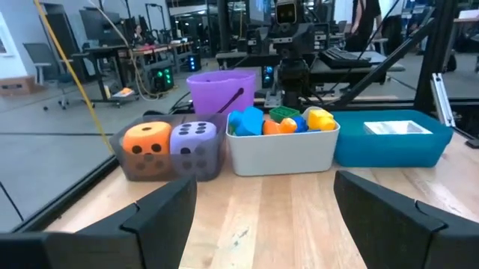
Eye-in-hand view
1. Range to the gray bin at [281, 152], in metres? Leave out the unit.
0.408
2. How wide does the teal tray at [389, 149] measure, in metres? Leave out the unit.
0.176
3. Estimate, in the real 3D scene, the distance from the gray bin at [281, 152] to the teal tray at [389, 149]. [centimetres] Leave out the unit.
18.7
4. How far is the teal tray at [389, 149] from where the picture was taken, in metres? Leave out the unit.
0.411
